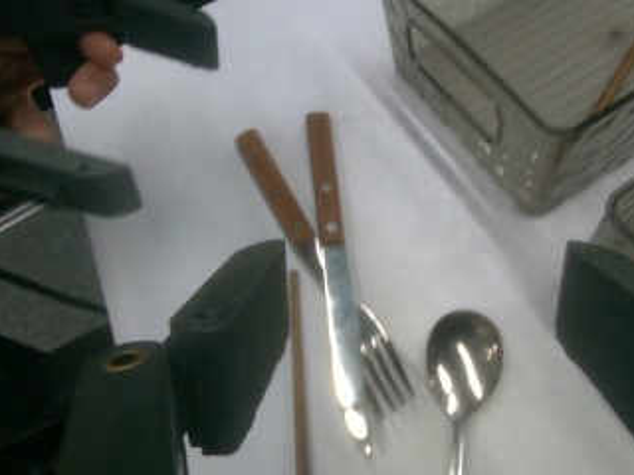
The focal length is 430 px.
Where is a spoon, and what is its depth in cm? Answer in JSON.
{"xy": [464, 357], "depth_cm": 21.5}
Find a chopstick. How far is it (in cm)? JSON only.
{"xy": [302, 420], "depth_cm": 21.5}
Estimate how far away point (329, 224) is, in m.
0.24
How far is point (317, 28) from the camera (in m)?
0.33
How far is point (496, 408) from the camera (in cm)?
20.4
